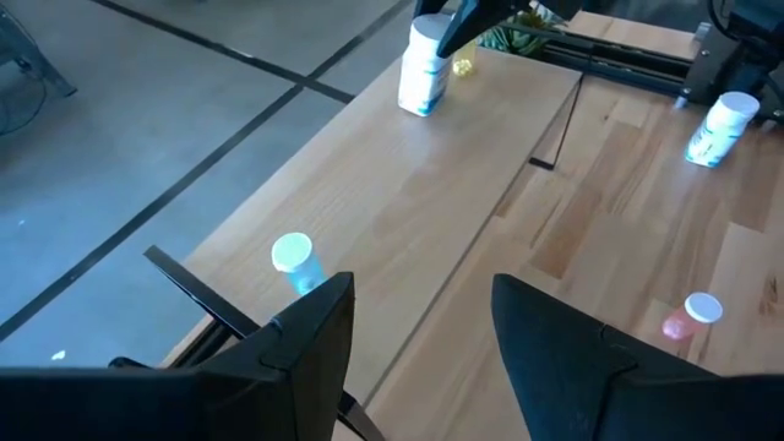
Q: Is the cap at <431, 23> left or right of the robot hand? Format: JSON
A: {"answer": "right"}
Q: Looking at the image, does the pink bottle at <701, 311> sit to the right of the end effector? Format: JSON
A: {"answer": true}
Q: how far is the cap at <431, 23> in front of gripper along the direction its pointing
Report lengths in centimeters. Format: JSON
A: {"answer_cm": 28.6}
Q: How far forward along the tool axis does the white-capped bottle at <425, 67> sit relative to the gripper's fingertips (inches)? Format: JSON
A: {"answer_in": 11.1}
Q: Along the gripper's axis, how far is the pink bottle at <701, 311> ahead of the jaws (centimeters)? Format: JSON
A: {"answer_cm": 20.3}
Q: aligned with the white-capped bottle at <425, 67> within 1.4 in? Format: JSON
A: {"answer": false}
